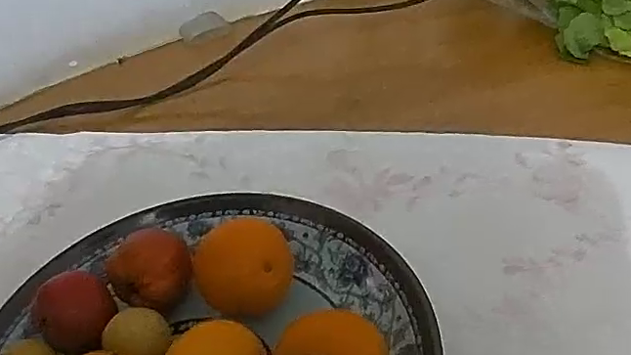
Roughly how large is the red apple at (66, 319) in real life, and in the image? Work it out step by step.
Physical size ≈ 3.0 cm
Endpoints: (52, 346), (91, 273)
Size in pixels = √((91 - 52)² + (346 - 273)²) = 83 px
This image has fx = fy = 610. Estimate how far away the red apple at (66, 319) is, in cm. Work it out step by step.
Distance from the camera = focal length × physical size / size in pixels = 610 × 3.0 / 83 = 22.0 cm
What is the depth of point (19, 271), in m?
0.279
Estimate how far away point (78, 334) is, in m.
0.205
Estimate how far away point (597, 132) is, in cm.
27.3
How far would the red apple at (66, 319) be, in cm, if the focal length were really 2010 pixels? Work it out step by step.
Distance from the camera = focal length × physical size / size in pixels = 2010 × 3.0 / 83 = 72.7 cm
